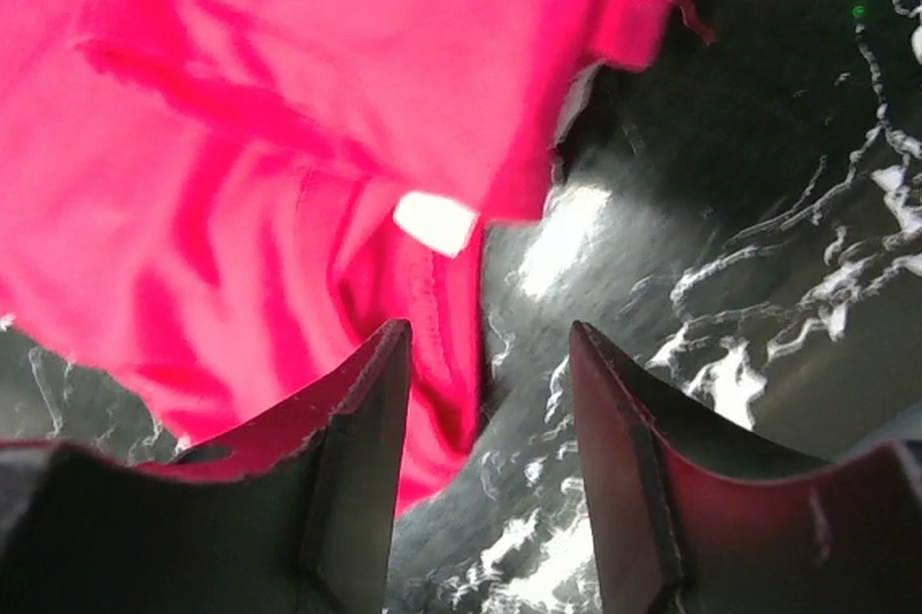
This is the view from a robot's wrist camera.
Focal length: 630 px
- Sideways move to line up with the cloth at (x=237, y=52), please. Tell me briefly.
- Just about 7.7 centimetres left.
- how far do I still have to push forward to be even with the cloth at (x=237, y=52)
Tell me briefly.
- Roughly 8.8 centimetres ahead of the tips.
